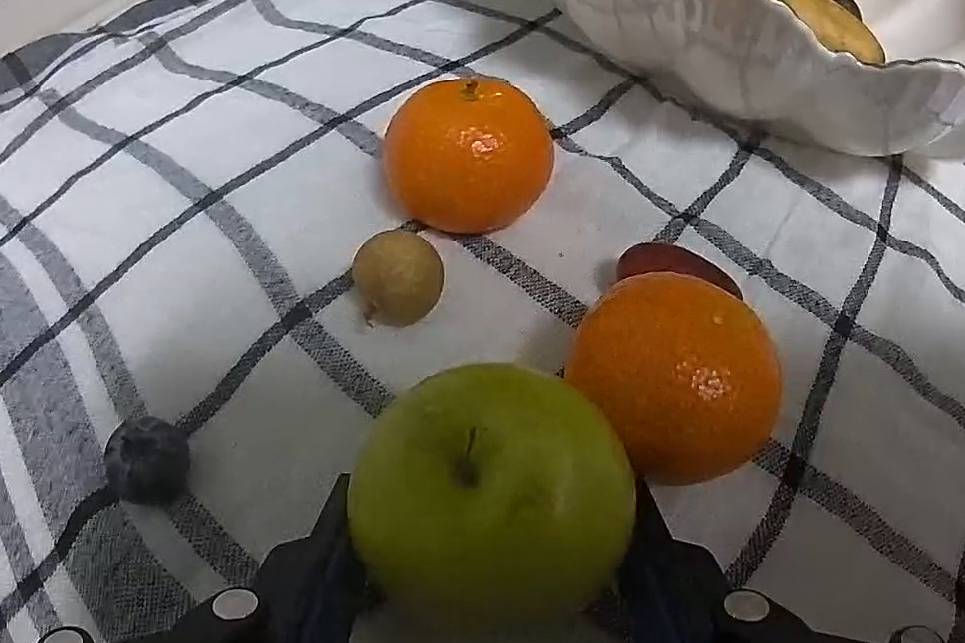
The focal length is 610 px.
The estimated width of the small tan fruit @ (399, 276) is 2.2 centimeters.
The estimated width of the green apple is 4.5 centimeters.
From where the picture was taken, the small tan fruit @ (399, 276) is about 14.5 centimeters away.
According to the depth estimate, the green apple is 8.6 centimeters from the camera.
